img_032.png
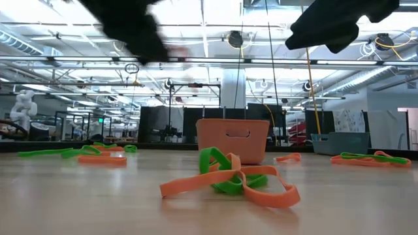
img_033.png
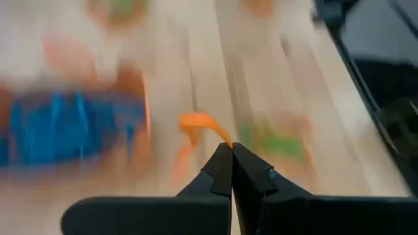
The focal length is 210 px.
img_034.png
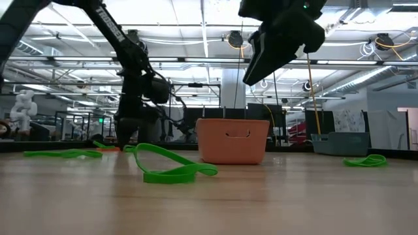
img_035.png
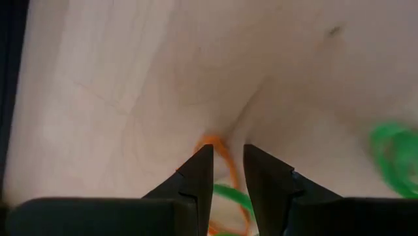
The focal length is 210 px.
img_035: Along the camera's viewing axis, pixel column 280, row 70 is 9.0 cm out.
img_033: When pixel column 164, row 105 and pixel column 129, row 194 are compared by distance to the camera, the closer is pixel column 129, row 194.
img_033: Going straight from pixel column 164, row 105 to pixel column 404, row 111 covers 27.5 cm.
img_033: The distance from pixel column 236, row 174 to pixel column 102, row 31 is 30.7 cm.
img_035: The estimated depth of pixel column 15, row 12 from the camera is 10.3 cm.
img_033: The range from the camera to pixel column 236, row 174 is 8.4 cm.
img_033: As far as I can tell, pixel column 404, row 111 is 23.5 cm from the camera.
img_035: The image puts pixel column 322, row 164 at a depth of 10.4 cm.
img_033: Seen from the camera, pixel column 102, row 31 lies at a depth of 29.8 cm.
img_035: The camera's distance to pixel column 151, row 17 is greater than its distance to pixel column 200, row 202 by 2.9 cm.
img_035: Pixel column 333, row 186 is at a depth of 10.8 cm.
